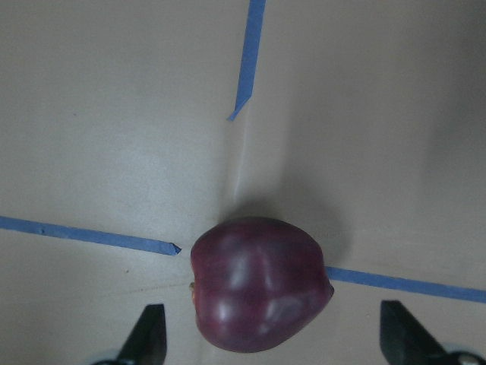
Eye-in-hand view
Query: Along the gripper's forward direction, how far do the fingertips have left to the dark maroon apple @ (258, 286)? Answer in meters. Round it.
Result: 0.03
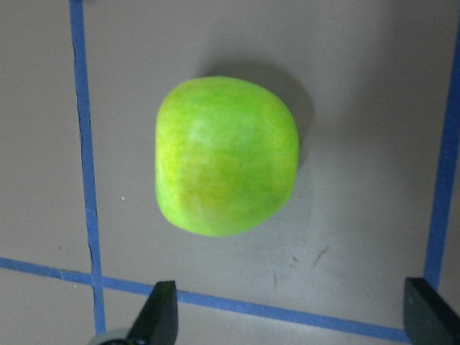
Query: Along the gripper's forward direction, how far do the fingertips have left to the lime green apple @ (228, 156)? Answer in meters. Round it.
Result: 0.01
